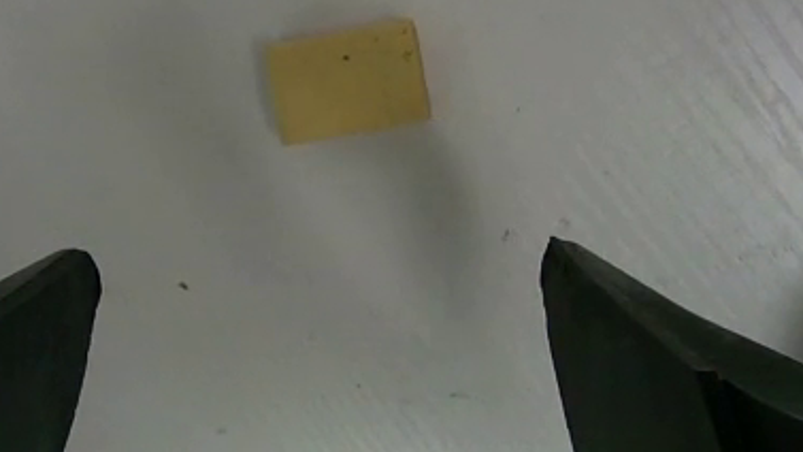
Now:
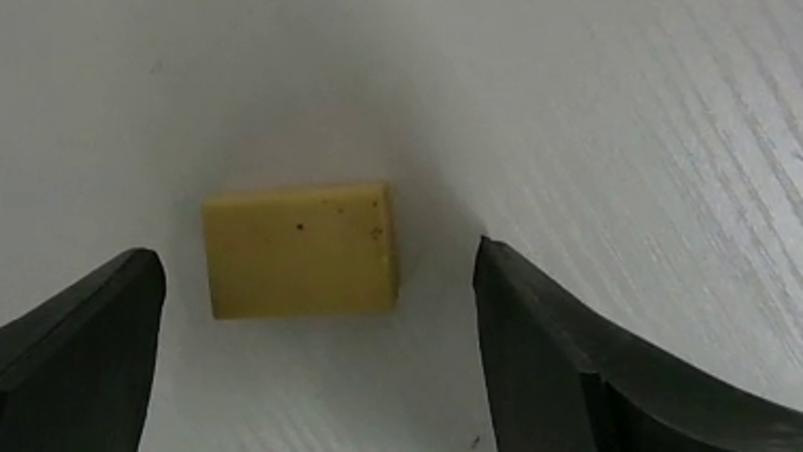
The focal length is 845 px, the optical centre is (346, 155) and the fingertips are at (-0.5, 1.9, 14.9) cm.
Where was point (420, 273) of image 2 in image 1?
[448, 92]
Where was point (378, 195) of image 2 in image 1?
[406, 24]
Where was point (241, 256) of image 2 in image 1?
[298, 88]
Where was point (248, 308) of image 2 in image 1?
[307, 132]
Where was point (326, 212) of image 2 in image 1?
[365, 42]
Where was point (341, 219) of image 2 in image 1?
[377, 47]
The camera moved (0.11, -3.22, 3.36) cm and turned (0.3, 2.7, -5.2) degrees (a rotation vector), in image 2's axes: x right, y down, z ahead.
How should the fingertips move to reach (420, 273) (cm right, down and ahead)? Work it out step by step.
In image 1: (448, 92)
Lens distortion: small
With the camera's turn undone = (448, 92) rotated by (-0.3, -2.7, 5.2) degrees = (413, 104)
Disparity in y = 104 - 273 = -169 px
Pixels from centre = 104 - 155 = -51 px
Depth = (focal length * move down - pixels from centre * move ahead) / disparity = (845 * (-3.22) - (-51) * 3.36) / (-169) = (-2720.9 - (-171.36)) / (-169) = -2549.54 / (-169) = 15.1 cm
Right of the camera = (x - centre x) * depth / focal length = (420 - 346) * 15.1 / 845 = 1.3 cm
Down from the camera = (y - centre y) * depth / focal length = (273 - 155) * 15.1 / 845 = 2.1 cm
Offset = (right, down, depth) - fingertips = (1.3, 2.1, 15.1) - (-0.5, 1.9, 14.9) = (1.8, 0.2, 0.2) cm
Between the fingers? yes
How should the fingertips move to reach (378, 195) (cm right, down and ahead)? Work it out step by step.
In image 1: (406, 24)
Lens distortion: small
With the camera's turn undone = (406, 24) rotated by (-0.3, -2.7, 5.2) degrees = (377, 33)
Disparity in y = 33 - 195 = -162 px
Pixels from centre = 33 - 155 = -122 px
Depth = (focal length * move down - pixels from centre * move ahead) / disparity = (845 * (-3.22) - (-122) * 3.36) / (-162) = (-2720.9 - (-409.92)) / (-162) = -2310.98 / (-162) = 14.3 cm
Right of the camera = (x - centre x) * depth / focal length = (378 - 346) * 14.3 / 845 = 0.5 cm
Down from the camera = (y - centre y) * depth / focal length = (195 - 155) * 14.3 / 845 = 0.7 cm
Offset = (right, down, depth) - fingertips = (0.5, 0.7, 14.3) - (-0.5, 1.9, 14.9) = (1.0, -1.2, -0.6) cm
Between the fingers? maybe
